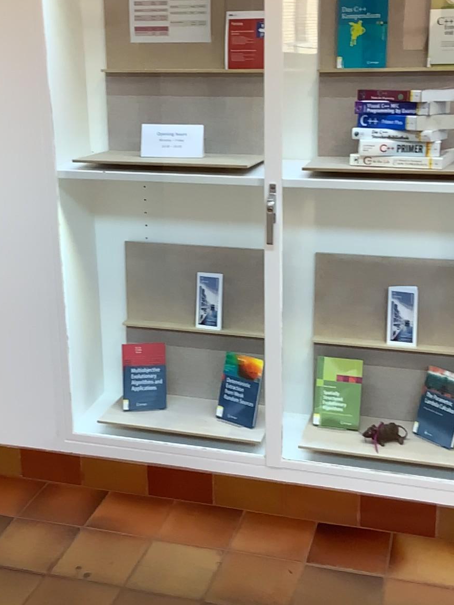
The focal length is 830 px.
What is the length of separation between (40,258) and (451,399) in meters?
1.50

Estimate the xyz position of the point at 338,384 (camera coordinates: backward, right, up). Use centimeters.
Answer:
(-297, 39, -29)

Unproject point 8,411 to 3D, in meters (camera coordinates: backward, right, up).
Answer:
(-3.10, -0.80, -0.40)

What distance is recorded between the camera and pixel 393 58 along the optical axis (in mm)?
2647

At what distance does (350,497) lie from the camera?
280 centimetres

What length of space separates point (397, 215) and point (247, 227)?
530 millimetres

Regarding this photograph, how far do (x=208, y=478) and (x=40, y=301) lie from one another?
33.3 inches

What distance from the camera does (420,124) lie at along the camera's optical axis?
249cm

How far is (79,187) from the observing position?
303cm

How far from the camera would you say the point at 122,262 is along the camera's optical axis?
125 inches

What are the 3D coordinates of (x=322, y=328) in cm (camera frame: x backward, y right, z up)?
(-299, 34, -9)

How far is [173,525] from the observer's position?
9.29 ft

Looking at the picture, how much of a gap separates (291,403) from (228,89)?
1.10m

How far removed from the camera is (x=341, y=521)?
2.82 metres

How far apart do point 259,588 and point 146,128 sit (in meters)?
1.53

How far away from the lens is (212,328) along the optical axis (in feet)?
10.3

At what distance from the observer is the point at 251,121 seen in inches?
111

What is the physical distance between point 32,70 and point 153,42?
18.3 inches
